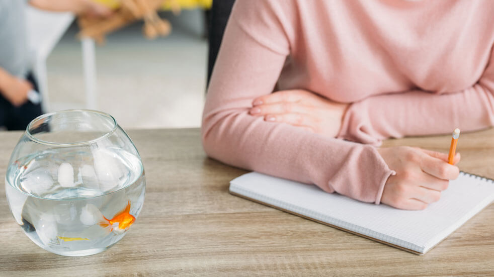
Please work out how wide the glass fishbowl is.
[1] 0.21 meters [2] 0.38 meters
1
Guess the length of the bowl rim.
[1] 0.13 meters [2] 0.08 meters
1
Give me the range from the camera to the sweater cuff near (383, 184).
[1] 1.32 meters [2] 0.72 meters
1
